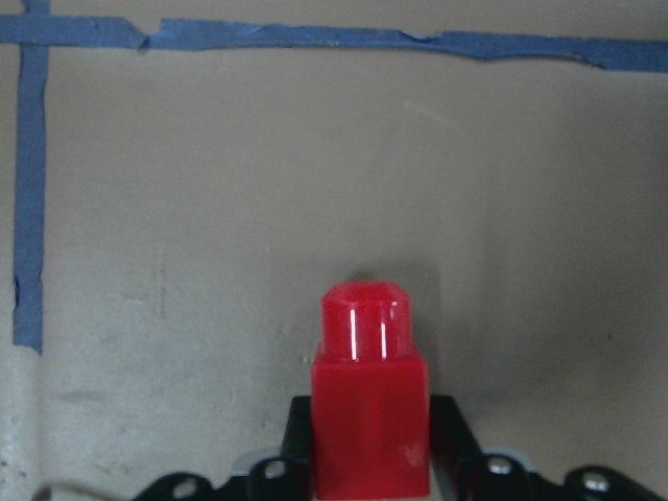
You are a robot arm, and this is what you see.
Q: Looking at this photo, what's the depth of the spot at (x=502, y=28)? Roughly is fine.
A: Approximately 15 cm.
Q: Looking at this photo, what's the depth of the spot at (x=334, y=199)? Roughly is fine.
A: Approximately 16 cm.
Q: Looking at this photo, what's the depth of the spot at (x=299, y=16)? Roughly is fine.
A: Approximately 15 cm.
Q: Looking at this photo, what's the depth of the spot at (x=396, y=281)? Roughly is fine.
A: Approximately 16 cm.
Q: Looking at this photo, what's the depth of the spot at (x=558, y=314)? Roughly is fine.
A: Approximately 16 cm.
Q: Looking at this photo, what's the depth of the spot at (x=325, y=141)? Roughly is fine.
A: Approximately 16 cm.
